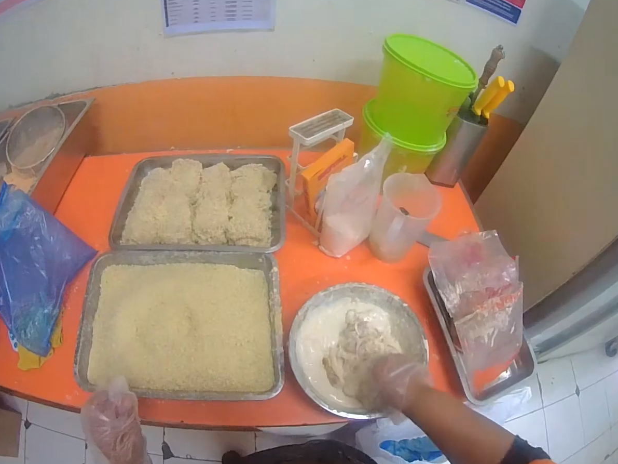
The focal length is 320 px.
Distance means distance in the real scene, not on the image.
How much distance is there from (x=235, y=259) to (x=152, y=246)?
17.2 centimetres

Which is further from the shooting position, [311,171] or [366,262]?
[366,262]

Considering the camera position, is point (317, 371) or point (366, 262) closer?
point (317, 371)

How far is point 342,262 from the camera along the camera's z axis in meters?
0.670

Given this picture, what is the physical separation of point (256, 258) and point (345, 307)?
0.196 m

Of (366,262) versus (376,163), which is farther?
(366,262)

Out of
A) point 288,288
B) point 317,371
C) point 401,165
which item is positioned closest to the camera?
point 317,371

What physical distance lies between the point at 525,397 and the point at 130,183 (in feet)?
3.901

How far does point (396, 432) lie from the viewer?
2.052ft

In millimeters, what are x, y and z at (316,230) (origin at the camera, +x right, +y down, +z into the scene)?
(17, -4, 698)

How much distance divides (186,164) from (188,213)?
0.161 m

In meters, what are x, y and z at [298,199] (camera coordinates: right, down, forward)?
(-0.022, -0.071, 0.687)

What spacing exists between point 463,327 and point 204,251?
505mm

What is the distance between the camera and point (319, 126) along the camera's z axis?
59.8 centimetres

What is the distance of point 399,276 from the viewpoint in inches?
25.71

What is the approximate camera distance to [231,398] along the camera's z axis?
1.450 ft

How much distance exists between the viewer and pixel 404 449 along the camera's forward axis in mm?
865

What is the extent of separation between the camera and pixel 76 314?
1.671 ft

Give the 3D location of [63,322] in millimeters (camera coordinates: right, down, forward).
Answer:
(-499, 174, 485)

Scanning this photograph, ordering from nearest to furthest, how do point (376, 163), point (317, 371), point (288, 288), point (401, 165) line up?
1. point (317, 371)
2. point (376, 163)
3. point (288, 288)
4. point (401, 165)

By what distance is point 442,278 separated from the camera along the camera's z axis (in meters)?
0.537

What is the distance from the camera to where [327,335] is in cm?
53.7

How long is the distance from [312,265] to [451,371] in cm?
36.4
